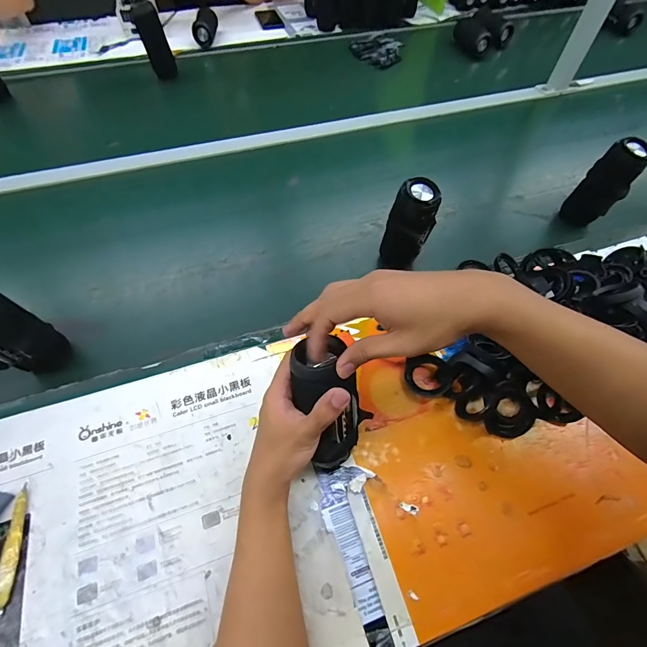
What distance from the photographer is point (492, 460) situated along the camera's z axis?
0.434 metres

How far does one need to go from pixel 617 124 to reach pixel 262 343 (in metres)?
1.165

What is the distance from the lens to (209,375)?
0.486 metres

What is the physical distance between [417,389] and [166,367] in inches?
13.98

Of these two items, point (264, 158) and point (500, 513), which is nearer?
point (500, 513)

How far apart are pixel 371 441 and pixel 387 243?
32.4 cm

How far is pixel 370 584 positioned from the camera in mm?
366

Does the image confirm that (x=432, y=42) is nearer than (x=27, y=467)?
No

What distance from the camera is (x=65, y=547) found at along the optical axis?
1.241ft

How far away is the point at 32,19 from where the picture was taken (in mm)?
1252

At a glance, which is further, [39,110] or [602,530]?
[39,110]

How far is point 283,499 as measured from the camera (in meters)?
0.346

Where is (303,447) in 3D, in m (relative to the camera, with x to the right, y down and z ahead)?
(-0.020, 0.121, 0.336)

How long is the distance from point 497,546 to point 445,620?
9.5 cm

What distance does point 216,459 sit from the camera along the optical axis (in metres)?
0.429

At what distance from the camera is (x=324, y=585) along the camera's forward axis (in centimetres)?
36.5

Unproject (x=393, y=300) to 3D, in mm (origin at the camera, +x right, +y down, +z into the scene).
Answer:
(56, -18, 277)

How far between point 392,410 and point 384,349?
0.638ft

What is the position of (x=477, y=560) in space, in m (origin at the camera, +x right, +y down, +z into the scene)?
(0.170, 0.261, 0.378)

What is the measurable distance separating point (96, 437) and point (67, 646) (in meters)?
0.203

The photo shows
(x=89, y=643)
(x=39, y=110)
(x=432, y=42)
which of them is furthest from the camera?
(x=432, y=42)

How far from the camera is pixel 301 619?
0.320 meters

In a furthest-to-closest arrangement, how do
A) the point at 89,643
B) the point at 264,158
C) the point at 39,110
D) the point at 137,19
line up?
the point at 39,110 > the point at 137,19 > the point at 264,158 > the point at 89,643
